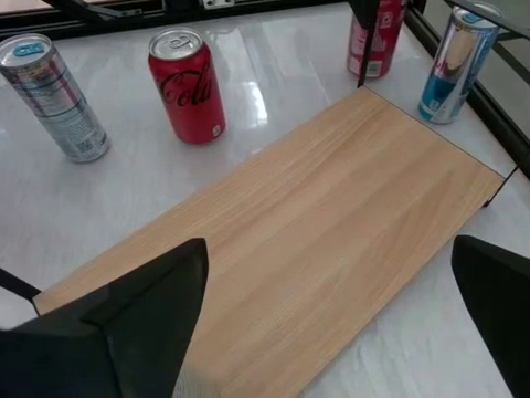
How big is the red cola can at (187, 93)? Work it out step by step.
Actual size ≈ 12.8 cm
Edges: (173, 29), (199, 143)
Size in pixels = sqrt((199 - 173)^2 + (143 - 29)^2) = 117 px
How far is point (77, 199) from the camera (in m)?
0.407
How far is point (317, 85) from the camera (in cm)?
52.5
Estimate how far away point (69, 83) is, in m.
0.373
